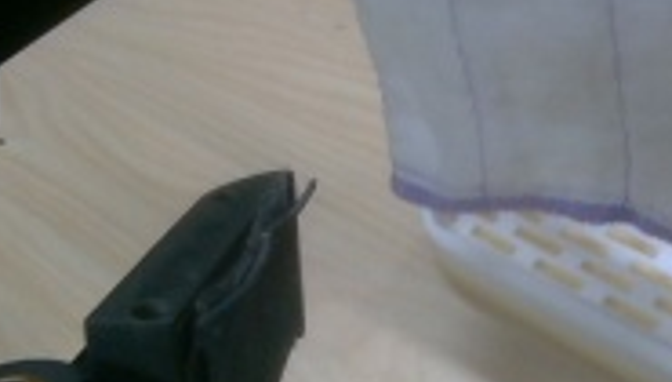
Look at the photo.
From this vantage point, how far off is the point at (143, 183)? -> 42.1 cm.
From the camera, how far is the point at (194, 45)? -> 49.2 cm.
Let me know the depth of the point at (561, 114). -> 21.0 cm.
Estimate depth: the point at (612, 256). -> 28.7 cm.
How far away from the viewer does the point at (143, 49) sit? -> 50.6 cm.
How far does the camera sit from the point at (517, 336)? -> 29.3 cm.
